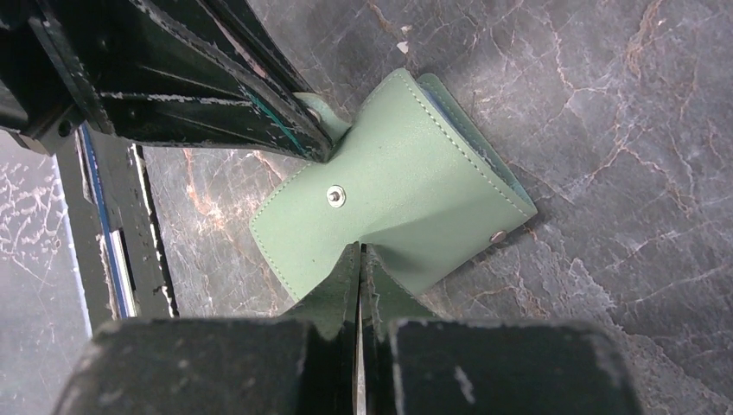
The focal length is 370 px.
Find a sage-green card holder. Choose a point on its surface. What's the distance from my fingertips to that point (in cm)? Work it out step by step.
Where the fingertips would meet: pixel (360, 251), depth ~ 15.0 cm
Sage-green card holder: pixel (416, 192), depth ~ 13.7 cm
Ahead = object depth - fingertip depth = 13.7 - 15.0 = -1.3 cm
Right of the fingertips ~ 2.0 cm
Down from the fingertips ~ -2.3 cm
Straight-line distance = sqrt(ahead**2 + right**2 + down**2) = sqrt((-1.3)**2 + 2.0**2 + (-2.3)**2) = 3.3 cm
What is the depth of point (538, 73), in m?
0.14
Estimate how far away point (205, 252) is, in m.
0.24
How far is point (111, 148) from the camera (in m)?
0.29
